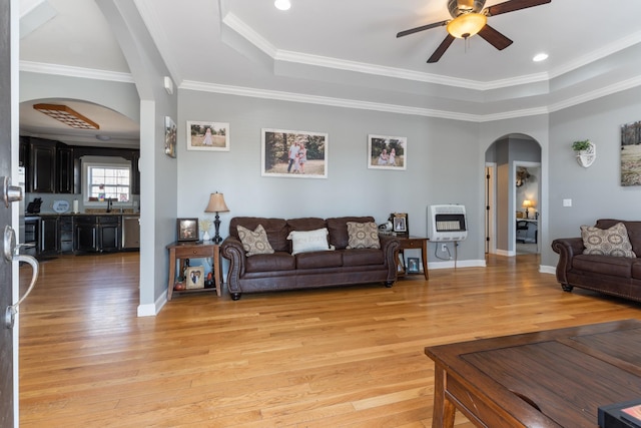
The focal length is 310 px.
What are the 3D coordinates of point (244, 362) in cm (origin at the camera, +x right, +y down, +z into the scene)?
(-52, 102, 212)

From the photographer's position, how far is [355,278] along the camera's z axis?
3906mm

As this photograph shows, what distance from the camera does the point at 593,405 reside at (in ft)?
2.92

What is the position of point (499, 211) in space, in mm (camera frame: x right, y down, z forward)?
(4100, -46, 7055)

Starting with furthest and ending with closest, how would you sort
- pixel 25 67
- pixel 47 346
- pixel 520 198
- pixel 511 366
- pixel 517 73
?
pixel 520 198, pixel 517 73, pixel 25 67, pixel 47 346, pixel 511 366

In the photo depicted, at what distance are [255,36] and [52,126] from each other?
5.79 meters

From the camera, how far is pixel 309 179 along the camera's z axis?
465 cm

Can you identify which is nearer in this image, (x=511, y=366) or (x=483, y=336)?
(x=511, y=366)

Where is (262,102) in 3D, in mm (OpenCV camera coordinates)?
(-826, -1595, 4414)

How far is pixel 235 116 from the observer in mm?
4312

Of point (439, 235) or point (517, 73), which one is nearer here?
point (517, 73)

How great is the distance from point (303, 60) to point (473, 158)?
3.52 metres

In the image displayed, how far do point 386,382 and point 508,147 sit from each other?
260 inches

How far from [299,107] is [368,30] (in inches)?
63.3

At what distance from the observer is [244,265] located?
11.6 feet

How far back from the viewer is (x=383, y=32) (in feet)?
10.7

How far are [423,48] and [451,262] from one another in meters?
3.45

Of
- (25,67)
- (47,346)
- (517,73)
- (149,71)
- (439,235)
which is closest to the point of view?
(47,346)

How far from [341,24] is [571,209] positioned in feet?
14.6

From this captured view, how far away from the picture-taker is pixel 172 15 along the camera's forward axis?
8.63ft

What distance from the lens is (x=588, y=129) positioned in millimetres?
4559

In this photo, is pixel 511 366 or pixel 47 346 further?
pixel 47 346

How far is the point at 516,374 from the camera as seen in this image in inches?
41.8
